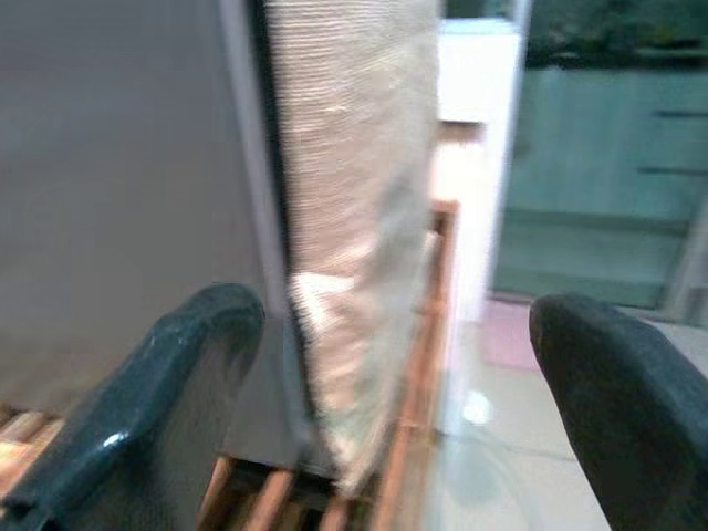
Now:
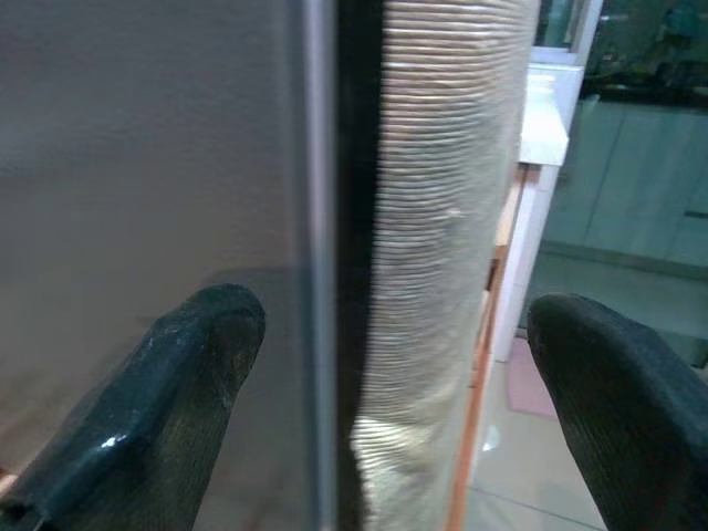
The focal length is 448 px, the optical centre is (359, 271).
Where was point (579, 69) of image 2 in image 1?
[522, 38]
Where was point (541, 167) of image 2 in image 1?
[482, 126]
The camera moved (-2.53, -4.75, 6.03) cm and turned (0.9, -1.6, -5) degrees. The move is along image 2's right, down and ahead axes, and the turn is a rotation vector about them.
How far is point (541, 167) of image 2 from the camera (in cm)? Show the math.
Match in image 1: (482, 126)
Lens distortion: small
With the camera's turn undone = (482, 126) rotated by (-0.9, 1.6, 5) degrees = (507, 144)
Shift in x = 507 − 541 = -34 px
Pixels from centre = 507 − 359 = 148 px
Depth = (focal length × move right − pixels from centre × move ahead) ÷ shift = (448 × (-2.53) − 148 × 6.03) ÷ (-34) = (-1133.44 − 892.44) ÷ (-34) = -2025.88 ÷ (-34) = 59.6 cm
